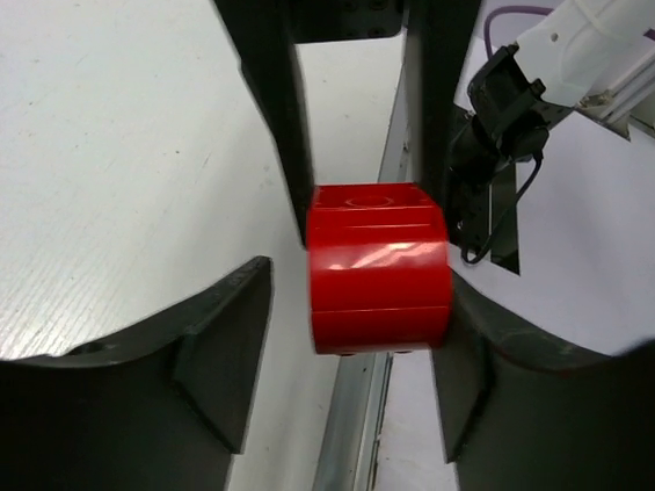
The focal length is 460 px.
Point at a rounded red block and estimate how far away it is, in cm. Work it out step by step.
Pixel: (377, 240)
Endpoints: (310, 271), (446, 264)
Size in the image = sqrt((446 - 310)^2 + (271 - 264)^2) = 136 px
Actual size ≈ 3.1 cm
Distance = focal length * actual size / size in the image = 460 * 3.1 / 136 = 10.5 cm
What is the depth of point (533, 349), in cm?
7.4
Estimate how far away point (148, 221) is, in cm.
34.5
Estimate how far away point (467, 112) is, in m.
0.567
